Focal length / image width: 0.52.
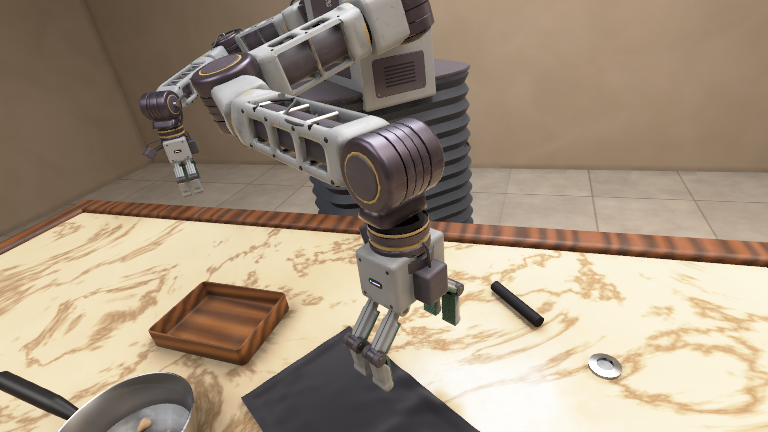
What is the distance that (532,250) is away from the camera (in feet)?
2.50

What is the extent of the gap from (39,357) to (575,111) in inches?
109.60

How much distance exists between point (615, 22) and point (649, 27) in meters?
0.18

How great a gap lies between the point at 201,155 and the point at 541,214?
3110mm

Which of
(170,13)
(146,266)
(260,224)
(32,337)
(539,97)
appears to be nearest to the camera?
(32,337)

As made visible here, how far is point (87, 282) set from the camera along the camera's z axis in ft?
2.83

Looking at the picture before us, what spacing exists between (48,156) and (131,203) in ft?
9.59

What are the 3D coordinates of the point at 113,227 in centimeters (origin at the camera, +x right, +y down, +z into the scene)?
(-71.6, 3.0, 108.9)

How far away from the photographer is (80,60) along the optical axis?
348.9 cm

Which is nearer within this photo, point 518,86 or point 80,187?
point 518,86

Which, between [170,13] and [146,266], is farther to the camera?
[170,13]

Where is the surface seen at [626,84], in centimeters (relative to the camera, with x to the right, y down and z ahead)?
(144.5, -78.3, 244.9)

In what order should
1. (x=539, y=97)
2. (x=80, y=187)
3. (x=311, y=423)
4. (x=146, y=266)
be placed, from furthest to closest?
1. (x=80, y=187)
2. (x=539, y=97)
3. (x=146, y=266)
4. (x=311, y=423)

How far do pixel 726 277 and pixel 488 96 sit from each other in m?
2.30

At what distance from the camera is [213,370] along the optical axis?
23.71 inches

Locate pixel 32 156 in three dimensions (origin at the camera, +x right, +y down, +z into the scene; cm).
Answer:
(-273.8, -46.3, 320.2)

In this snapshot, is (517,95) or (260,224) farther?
(517,95)

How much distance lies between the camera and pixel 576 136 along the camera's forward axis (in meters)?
2.69

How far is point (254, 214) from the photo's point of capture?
102.0 centimetres

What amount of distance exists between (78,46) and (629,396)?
4452 mm

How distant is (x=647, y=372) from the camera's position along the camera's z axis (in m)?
0.51

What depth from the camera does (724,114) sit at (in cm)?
235.8

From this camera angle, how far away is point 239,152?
3724mm
